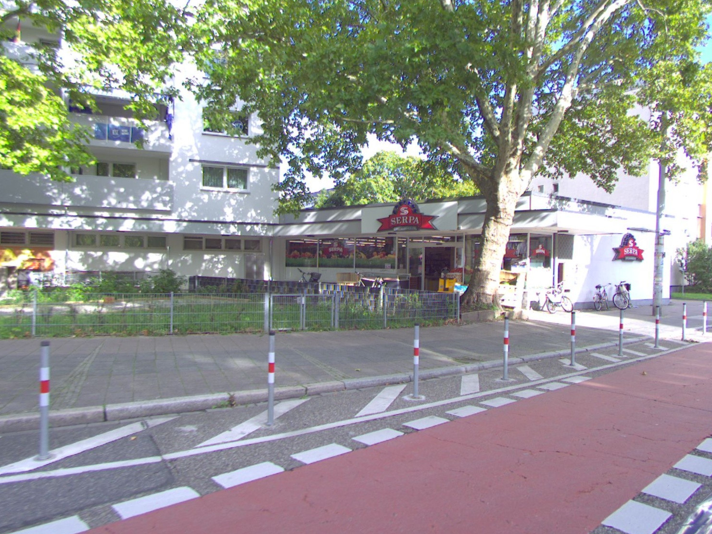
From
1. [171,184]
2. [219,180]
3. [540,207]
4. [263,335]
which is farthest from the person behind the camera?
[219,180]

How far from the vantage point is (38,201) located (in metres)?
20.9

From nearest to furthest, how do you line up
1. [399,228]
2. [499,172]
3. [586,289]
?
[499,172] < [399,228] < [586,289]

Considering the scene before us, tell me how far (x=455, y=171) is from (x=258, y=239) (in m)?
10.6

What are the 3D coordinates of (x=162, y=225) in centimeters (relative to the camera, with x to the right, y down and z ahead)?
(-887, -183, 2143)

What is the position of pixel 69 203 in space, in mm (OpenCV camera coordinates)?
(-13212, -2810, 21356)

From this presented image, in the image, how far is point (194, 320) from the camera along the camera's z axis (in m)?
10.1

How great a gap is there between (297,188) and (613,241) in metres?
14.1

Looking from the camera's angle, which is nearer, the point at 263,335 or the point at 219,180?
the point at 263,335

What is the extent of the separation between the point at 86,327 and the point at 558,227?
15.4m

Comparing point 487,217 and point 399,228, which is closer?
point 487,217

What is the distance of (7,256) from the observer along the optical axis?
20802 millimetres

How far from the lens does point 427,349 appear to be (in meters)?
9.31

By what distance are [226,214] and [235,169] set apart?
2540mm

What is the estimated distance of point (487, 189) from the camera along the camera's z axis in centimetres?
1502

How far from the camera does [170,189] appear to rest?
2293 cm

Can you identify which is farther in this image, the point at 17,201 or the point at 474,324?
the point at 17,201

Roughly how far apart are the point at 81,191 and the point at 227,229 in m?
6.91

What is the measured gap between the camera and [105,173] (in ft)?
78.1

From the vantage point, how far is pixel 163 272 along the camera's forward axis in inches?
775

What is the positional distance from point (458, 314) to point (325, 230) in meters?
9.40

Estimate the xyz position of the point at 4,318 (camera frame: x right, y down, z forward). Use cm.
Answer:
(-816, 115, 1063)

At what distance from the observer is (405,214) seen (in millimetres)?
18753
